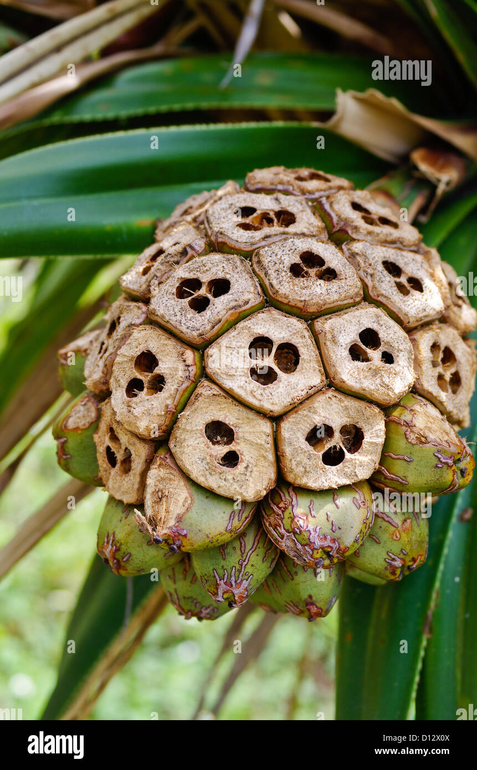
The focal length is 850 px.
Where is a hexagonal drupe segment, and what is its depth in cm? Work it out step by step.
Position in the image: (266, 362)
Edges: (205, 353), (322, 369)
Span in the image = √((322 − 205)² + (369 − 353)²) = 118 px
Real span ≈ 5.0 cm
Distance = focal length × real span ÷ span in the image = 850 × 5.0 ÷ 118 = 36.0 cm
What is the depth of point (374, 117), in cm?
48.2
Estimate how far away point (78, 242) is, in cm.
43.6
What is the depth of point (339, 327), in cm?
36.6
